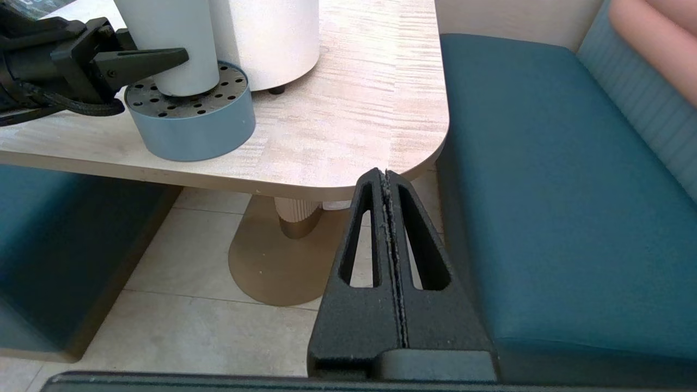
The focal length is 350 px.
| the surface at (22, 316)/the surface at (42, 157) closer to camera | the surface at (42, 157) |
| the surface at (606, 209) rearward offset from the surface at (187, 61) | 381 millimeters |
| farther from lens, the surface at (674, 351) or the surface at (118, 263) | the surface at (118, 263) |
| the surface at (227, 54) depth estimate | 416 millimeters |
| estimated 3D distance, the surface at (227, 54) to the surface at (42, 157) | 233 millimeters |
